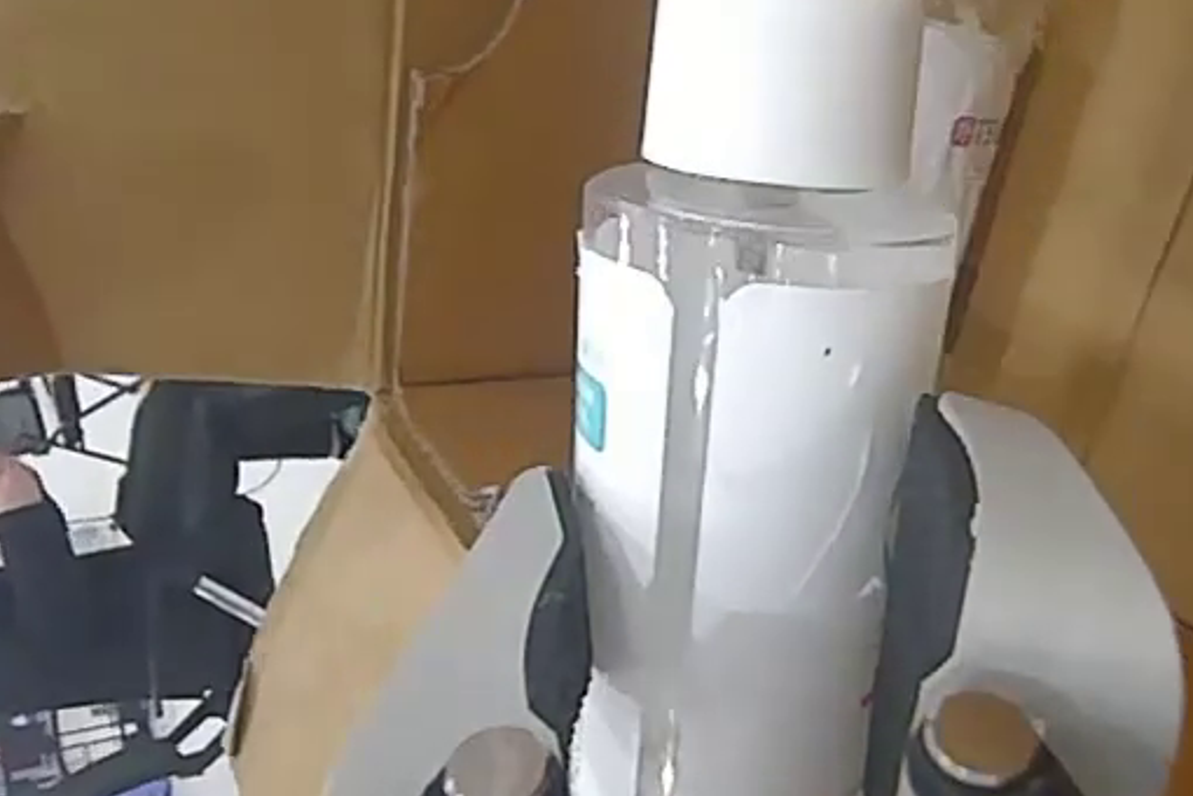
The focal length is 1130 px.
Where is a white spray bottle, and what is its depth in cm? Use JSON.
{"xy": [759, 270], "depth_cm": 10.1}
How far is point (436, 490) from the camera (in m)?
0.286
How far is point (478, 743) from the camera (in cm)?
8.8
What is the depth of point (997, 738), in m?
0.082
